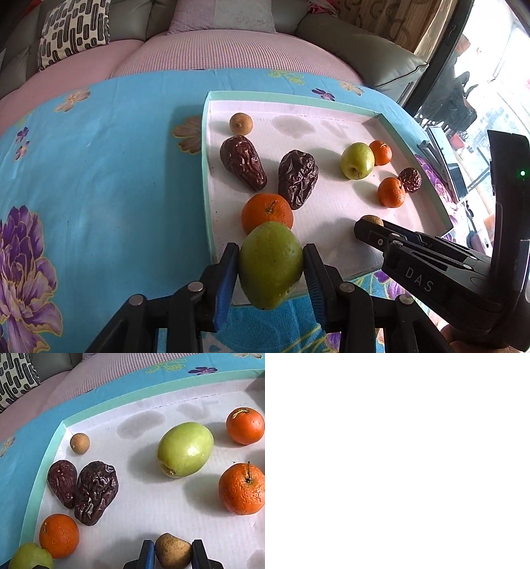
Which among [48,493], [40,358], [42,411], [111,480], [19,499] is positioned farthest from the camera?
[40,358]

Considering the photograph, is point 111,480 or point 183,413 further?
point 183,413

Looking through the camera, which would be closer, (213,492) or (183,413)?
(213,492)

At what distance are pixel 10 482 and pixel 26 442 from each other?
103mm

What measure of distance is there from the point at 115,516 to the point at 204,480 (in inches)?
3.12

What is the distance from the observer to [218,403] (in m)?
0.203

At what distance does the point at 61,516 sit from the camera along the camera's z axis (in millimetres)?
147

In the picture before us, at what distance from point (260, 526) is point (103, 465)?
130 millimetres

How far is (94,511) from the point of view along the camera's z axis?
15.0cm

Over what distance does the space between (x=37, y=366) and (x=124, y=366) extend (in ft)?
2.271

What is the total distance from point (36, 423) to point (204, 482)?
399 mm

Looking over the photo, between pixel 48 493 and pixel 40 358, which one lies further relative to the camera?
pixel 40 358

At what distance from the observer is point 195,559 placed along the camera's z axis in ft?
0.294

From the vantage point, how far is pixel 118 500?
16.6cm

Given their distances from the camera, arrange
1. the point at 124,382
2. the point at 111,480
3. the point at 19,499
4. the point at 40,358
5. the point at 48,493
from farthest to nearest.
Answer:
the point at 40,358, the point at 124,382, the point at 19,499, the point at 48,493, the point at 111,480

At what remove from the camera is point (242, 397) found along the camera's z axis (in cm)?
19.8

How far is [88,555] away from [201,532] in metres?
0.093

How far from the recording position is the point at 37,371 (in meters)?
0.847

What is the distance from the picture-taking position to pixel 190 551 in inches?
3.95

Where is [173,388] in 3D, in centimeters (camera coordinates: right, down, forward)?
(4.6, -9.0, 22.1)

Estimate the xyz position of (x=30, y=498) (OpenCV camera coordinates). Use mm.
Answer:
(-111, 34, 183)

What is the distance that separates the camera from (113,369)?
444mm

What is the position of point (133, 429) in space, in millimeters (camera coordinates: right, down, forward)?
(1, -36, 225)
